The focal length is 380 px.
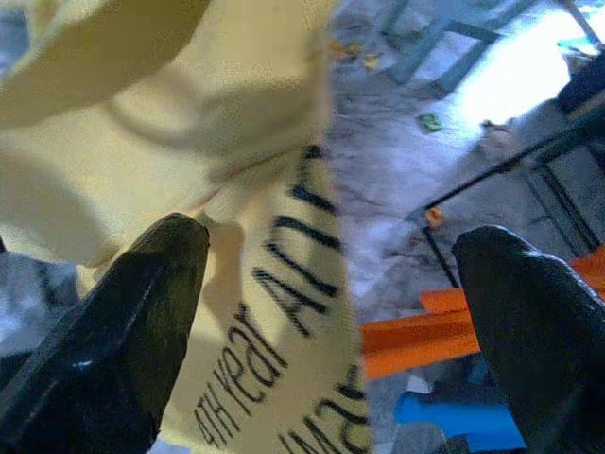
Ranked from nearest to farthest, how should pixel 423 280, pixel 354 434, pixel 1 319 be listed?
pixel 354 434 < pixel 1 319 < pixel 423 280

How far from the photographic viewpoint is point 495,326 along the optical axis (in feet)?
0.271

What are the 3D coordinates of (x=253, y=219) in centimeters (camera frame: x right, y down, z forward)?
(-1.3, -0.1, 10.0)

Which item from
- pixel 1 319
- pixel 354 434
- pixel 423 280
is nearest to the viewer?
pixel 354 434

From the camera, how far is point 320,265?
0.273 ft

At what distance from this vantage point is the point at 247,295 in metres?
0.104

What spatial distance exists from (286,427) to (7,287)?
2.828 feet

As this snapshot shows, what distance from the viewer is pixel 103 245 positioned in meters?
0.149

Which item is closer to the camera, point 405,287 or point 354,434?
point 354,434

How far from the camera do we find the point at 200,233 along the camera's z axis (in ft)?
0.290

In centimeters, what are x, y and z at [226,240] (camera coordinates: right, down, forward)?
(-2.2, 0.5, 11.1)

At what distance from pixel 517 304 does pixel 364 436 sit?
0.043 m

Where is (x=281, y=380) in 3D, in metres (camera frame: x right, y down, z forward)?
(-0.006, 0.041, 0.101)

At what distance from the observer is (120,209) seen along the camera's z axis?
0.136 m

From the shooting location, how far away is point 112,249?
0.149 m

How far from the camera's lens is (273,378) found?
0.103m

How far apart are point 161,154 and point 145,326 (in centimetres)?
6.6

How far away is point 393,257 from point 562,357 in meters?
0.943

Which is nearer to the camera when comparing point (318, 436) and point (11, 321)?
point (318, 436)

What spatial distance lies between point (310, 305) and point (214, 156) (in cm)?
4.6

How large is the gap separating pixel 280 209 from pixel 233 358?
53mm

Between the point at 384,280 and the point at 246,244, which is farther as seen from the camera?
the point at 384,280

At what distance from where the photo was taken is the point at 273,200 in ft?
0.300
